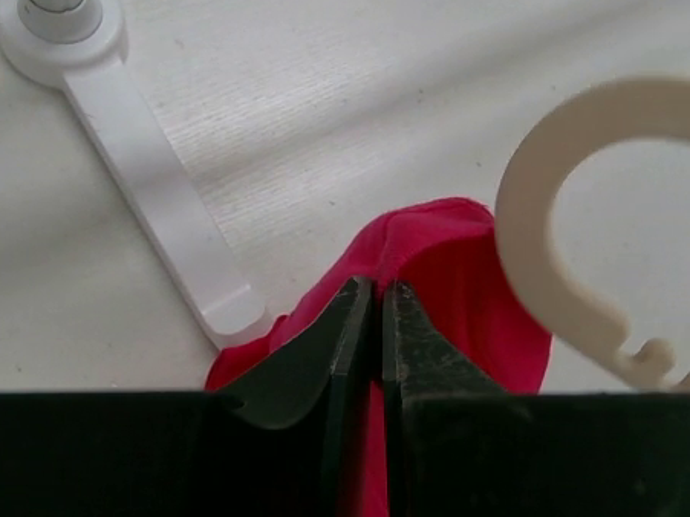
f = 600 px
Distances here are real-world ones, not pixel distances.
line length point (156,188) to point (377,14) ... 0.177m
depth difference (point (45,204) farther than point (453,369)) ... 0.219m
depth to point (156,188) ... 0.304m
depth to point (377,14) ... 0.370m
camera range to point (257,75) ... 0.344m
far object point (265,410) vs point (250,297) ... point (250,297)
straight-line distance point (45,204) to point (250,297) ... 0.110m
